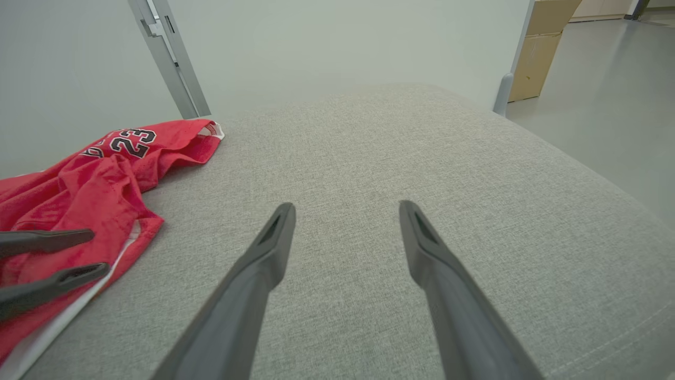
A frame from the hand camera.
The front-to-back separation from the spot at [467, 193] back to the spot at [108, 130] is 44.4 centimeters.
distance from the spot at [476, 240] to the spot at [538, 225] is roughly 5.9 centimeters
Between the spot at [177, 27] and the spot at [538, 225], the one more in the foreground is the spot at [538, 225].
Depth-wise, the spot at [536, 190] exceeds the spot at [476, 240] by 3.8 centimeters.
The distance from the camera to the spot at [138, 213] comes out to 22.4 centimeters.
